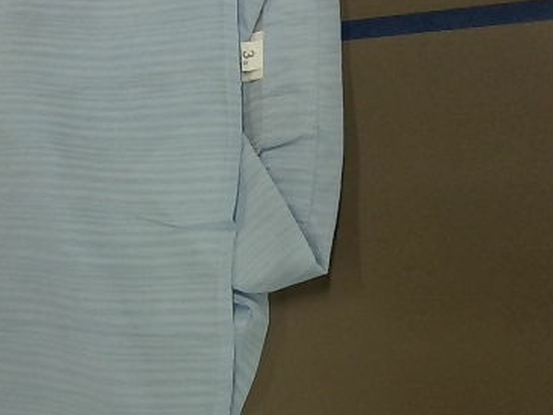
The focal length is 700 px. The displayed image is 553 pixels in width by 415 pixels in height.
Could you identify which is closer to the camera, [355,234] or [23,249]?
[355,234]

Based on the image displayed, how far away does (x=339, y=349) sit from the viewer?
0.32m

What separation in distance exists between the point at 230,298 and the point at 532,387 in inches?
5.67

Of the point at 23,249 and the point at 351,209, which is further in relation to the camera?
the point at 23,249

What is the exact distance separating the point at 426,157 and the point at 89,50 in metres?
0.20

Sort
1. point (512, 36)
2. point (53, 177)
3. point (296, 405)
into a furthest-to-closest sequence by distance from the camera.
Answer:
1. point (53, 177)
2. point (296, 405)
3. point (512, 36)

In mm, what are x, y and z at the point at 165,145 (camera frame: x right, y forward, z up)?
(-57, 368, 32)

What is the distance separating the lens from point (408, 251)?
0.31 m

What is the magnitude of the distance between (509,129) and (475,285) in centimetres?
7.1

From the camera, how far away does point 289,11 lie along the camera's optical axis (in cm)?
34.9

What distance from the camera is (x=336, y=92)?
333 mm

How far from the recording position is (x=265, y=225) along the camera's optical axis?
13.30 inches

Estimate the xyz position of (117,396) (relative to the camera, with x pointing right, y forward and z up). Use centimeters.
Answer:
(-7.9, 36.0, -9.5)

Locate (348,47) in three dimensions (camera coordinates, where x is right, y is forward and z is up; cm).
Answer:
(3.5, 33.6, 7.8)

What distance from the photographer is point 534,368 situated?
0.29m

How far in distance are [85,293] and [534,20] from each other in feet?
0.85

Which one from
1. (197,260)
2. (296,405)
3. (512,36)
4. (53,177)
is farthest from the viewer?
(53,177)

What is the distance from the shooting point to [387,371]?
0.31 meters

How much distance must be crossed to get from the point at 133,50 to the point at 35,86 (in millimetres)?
64

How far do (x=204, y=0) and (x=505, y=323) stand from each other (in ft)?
0.72

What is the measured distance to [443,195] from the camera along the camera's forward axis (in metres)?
0.31

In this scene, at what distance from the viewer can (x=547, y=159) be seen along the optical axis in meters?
0.29

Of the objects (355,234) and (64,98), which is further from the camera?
(64,98)
